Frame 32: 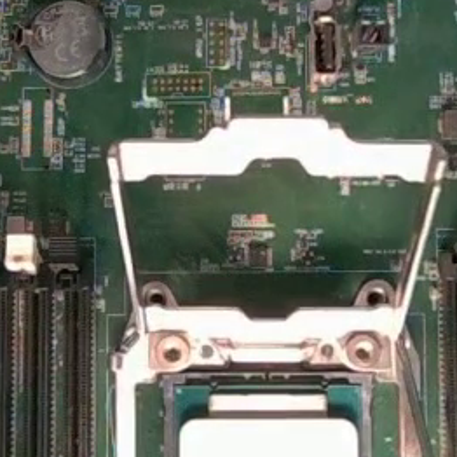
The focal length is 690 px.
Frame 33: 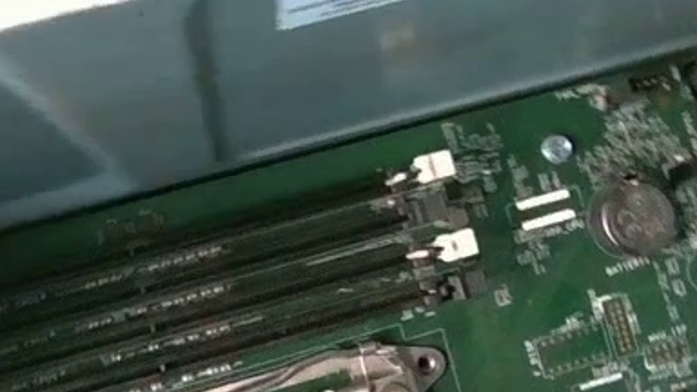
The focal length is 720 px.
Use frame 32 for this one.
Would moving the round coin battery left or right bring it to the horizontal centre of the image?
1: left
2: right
2
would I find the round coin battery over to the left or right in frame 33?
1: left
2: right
2
